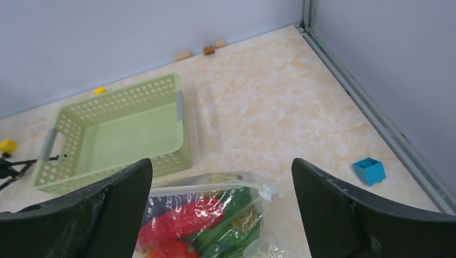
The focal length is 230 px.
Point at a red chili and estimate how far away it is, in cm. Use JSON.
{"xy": [193, 217], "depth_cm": 24.3}
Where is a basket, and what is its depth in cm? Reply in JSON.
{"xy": [124, 126], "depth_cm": 56.5}
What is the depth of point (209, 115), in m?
0.533
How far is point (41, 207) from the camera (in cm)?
7.3
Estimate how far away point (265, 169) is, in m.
0.430
